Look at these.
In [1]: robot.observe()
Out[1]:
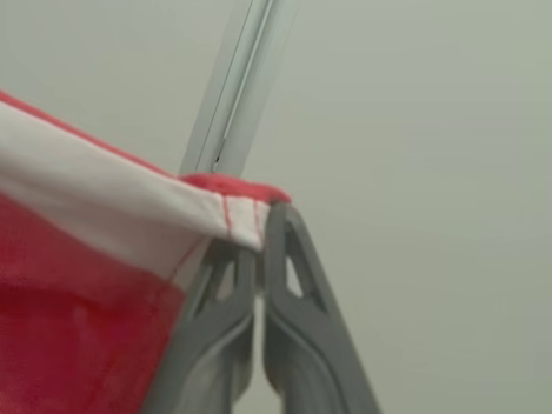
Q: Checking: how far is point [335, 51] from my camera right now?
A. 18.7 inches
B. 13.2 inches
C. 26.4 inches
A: C
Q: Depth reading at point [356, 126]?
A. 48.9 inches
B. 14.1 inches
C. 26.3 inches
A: C
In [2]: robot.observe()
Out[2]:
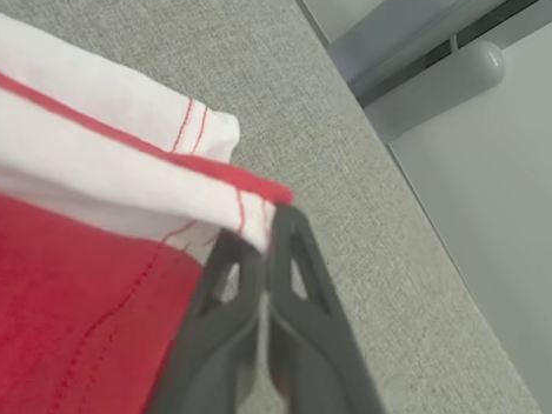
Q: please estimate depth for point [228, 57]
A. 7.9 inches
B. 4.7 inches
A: A
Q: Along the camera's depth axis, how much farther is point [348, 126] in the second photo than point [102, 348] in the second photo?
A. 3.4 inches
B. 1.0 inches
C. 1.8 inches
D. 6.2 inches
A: A
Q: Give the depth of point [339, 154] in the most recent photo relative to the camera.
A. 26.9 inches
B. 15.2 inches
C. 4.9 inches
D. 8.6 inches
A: D
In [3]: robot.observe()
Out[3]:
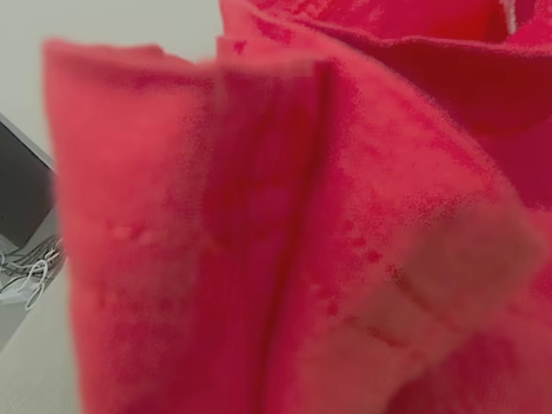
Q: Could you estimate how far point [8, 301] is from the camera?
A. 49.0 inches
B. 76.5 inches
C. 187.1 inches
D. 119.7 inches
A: B
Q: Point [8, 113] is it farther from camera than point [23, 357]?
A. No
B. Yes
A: B
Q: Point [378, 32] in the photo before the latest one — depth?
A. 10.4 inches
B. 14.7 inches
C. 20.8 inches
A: C
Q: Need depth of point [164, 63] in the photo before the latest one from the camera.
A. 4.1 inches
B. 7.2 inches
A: B
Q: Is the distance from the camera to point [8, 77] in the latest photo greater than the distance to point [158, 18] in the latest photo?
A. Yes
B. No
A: A
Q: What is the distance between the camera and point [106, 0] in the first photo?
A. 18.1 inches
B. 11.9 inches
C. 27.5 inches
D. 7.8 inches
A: C
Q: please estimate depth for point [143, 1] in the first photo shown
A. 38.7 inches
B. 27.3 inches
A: B
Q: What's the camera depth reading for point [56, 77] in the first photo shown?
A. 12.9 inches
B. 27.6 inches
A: B
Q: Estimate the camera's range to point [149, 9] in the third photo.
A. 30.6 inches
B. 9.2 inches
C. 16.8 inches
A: A
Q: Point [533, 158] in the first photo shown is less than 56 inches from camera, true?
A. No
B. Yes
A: B
